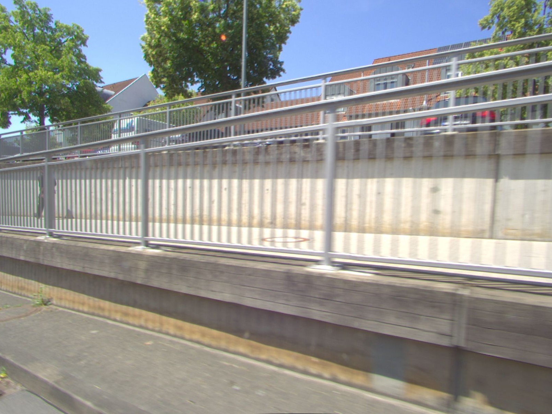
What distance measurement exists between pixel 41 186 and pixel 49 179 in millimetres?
291

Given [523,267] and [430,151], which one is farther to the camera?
[430,151]

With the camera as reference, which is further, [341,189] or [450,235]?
[341,189]

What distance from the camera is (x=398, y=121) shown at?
2318mm

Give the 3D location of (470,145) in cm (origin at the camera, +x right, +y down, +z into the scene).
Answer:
(300, -92, 505)

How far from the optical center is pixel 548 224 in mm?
4582

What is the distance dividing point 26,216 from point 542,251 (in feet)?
25.6

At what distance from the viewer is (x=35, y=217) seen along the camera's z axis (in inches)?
231

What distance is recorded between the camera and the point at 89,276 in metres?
4.70

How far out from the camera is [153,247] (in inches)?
165

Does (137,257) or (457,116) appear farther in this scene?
(137,257)

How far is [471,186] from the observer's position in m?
5.16

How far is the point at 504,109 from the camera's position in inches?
77.4

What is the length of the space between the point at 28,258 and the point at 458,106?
6250 mm

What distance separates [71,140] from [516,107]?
545 inches

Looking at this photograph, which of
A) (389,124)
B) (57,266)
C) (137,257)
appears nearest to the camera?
(389,124)

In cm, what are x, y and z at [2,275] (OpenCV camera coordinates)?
(-492, 120, 643)

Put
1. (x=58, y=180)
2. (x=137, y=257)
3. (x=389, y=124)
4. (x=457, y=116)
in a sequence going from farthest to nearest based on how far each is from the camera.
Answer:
(x=58, y=180), (x=137, y=257), (x=389, y=124), (x=457, y=116)

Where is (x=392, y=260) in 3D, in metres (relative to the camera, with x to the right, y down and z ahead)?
(1.13, 0.50, 3.19)

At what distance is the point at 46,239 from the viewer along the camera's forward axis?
17.3ft

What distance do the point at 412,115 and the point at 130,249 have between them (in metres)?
3.34

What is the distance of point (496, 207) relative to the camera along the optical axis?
4.96 m

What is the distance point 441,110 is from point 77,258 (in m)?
4.68
